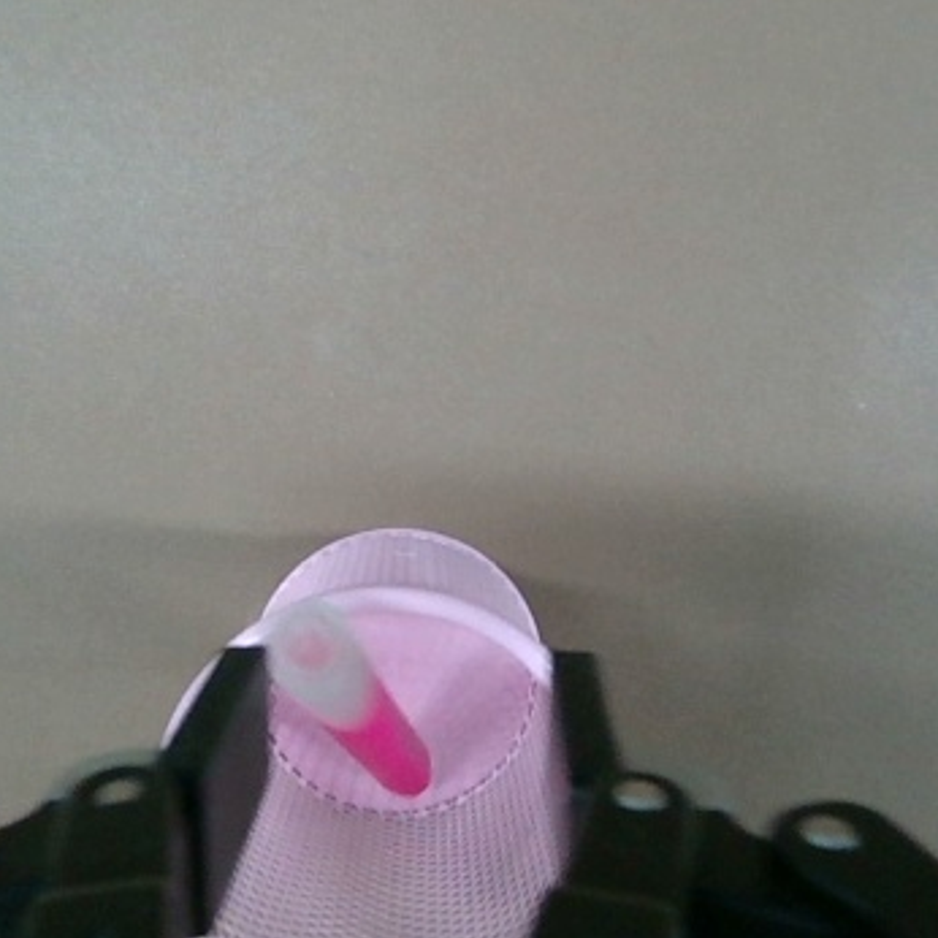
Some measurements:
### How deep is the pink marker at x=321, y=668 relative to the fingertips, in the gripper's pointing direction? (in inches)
1.7 inches

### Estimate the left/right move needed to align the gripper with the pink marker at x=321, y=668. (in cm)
left: 1.9 centimetres

